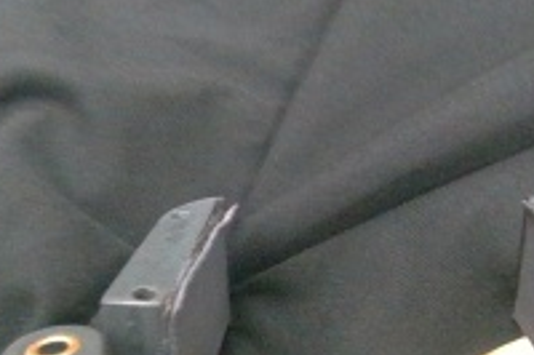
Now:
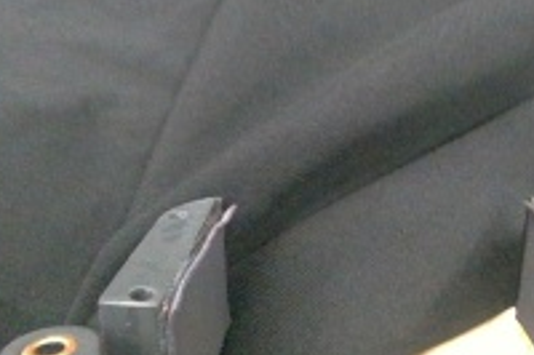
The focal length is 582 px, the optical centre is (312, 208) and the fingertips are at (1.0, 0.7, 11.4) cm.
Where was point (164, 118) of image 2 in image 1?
[281, 112]
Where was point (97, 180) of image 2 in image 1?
[219, 162]
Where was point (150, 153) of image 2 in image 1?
[270, 142]
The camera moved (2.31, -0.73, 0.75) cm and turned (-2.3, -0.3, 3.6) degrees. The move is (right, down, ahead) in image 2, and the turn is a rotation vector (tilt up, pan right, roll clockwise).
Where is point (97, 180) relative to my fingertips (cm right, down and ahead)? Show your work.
Same point in image 1: (219, 162)
Lens distortion: small
Without the rotation = (219, 162) rotated by (2.3, 0.3, -3.6) degrees = (218, 144)
Shift in x = 218 - 97 = 121 px
Pixels from centre = 218 - 312 = -94 px
Depth = (focal length × move right - pixels from centre × move ahead) / shift = (582 × 2.31 - (-94) × 0.75) / 121 = (1344.42 - (-70.5)) / 121 = 1414.92 / 121 = 11.7 cm
Right of the camera = (x - centre x) × depth / focal length = (97 - 312) × 11.7 / 582 = -4.3 cm
Down from the camera = (y - centre y) × depth / focal length = (180 - 208) × 11.7 / 582 = -0.6 cm
Offset = (right, down, depth) - fingertips = (-4.3, -0.6, 11.7) - (1.0, 0.7, 11.4) = (-5.3, -1.3, 0.3) cm
Is that point where the fingertips would close? no
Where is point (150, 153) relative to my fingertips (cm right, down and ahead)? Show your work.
Same point in image 1: (270, 142)
Lens distortion: small
Without the rotation = (270, 142) rotated by (2.3, 0.3, -3.6) degrees = (268, 121)
Shift in x = 268 - 150 = 118 px
Pixels from centre = 268 - 312 = -44 px
Depth = (focal length × move right - pixels from centre × move ahead) / shift = (582 × 2.31 - (-44) × 0.75) / 118 = (1344.42 - (-33)) / 118 = 1377.42 / 118 = 11.7 cm
Right of the camera = (x - centre x) × depth / focal length = (150 - 312) × 11.7 / 582 = -3.3 cm
Down from the camera = (y - centre y) × depth / focal length = (153 - 208) × 11.7 / 582 = -1.1 cm
Offset = (right, down, depth) - fingertips = (-3.3, -1.1, 11.7) - (1.0, 0.7, 11.4) = (-4.3, -1.8, 0.3) cm
Is that point where the fingertips would close? maybe
